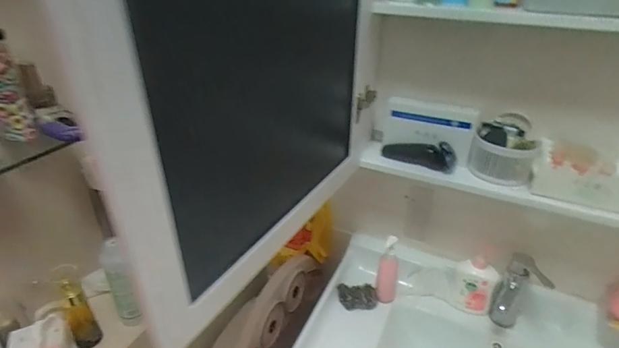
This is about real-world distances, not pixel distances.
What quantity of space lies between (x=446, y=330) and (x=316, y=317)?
1.048 ft

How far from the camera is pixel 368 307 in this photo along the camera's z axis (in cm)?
91.9

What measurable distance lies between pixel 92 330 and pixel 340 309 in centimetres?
52.9

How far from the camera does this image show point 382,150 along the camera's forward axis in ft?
2.828

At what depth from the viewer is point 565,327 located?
33.57 inches

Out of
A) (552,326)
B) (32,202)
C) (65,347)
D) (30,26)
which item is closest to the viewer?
(30,26)

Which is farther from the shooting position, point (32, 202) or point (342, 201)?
point (342, 201)

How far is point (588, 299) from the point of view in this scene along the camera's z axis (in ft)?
2.808

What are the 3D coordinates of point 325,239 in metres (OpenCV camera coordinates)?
(0.045, 0.184, 1.072)

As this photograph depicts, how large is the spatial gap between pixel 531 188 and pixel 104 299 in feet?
3.051

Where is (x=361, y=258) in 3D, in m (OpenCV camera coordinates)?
(0.139, 0.227, 1.021)

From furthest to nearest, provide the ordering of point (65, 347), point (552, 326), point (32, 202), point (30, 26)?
point (552, 326), point (65, 347), point (32, 202), point (30, 26)

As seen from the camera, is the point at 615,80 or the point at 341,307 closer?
the point at 615,80

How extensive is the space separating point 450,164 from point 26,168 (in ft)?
2.531

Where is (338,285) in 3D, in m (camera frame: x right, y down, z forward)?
(0.074, 0.280, 0.952)

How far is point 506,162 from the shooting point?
739 millimetres

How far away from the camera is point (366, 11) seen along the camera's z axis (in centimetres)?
64.4

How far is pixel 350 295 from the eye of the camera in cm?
91.1

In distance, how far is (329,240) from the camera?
1073 mm

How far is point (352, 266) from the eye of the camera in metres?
1.010

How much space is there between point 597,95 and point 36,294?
1.143 m

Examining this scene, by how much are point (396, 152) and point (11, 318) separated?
824mm
